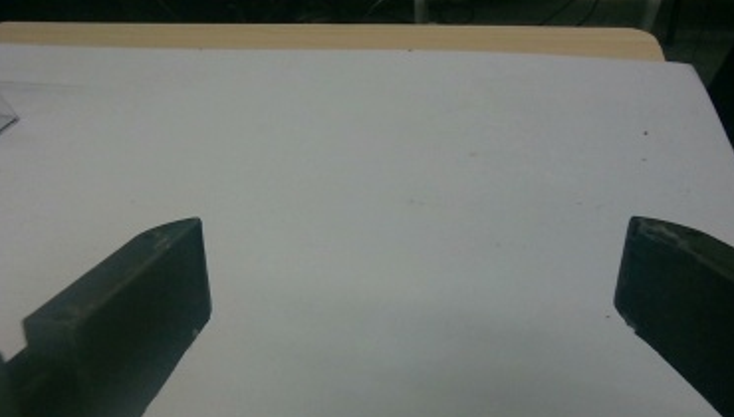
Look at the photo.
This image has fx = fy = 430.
Question: Depth reading at point (151,249) in millimeters? No need to be exact. Digits only.
Answer: 72

Question: What is the direct line distance between point (489,8) and point (544,20) in millimeters? No need to be exact. Digits only.
Answer: 248

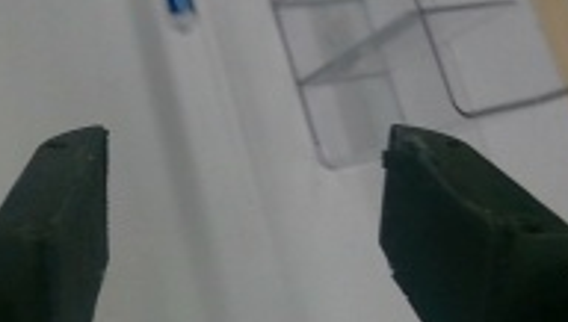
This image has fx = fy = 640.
Question: Depth reading at point (353,98) in millimeters? No need to be exact. Digits only.
Answer: 274

Question: What is the direct line distance between point (510,231) and point (498,267) in millimeters? No need to be exact. Digits only.
Answer: 4

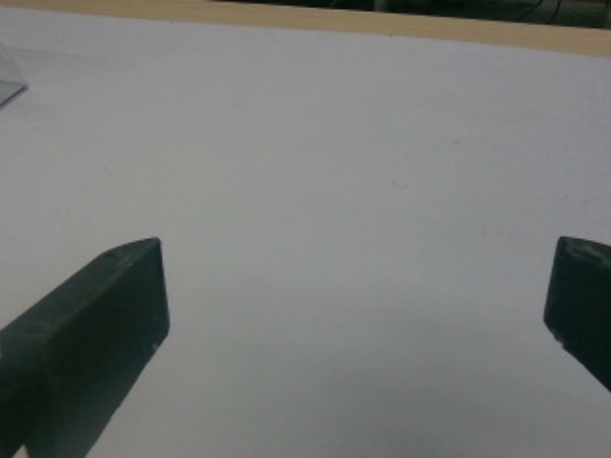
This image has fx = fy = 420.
Question: Depth reading at point (83,231) in millimeters? No need to be exact. Digits only.
Answer: 217

Question: What is the direct line distance between point (83,231) and point (484,189) in millimeters? No need to be exact. Digits only.
Answer: 210

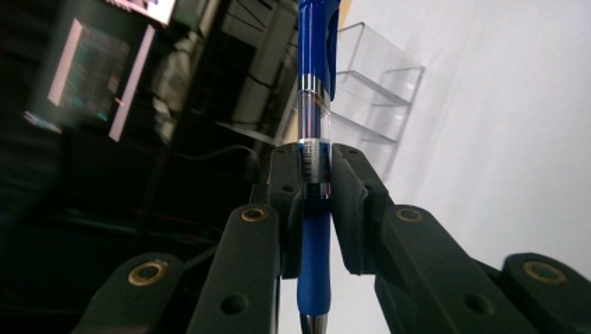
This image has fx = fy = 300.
Question: Depth reading at point (535,24) in millimeters? No need to be exact. Digits only.
Answer: 224

Question: What is the direct line distance between point (14,98) and point (45,279) in millimeters? No need to be exact. Digits only.
Answer: 879

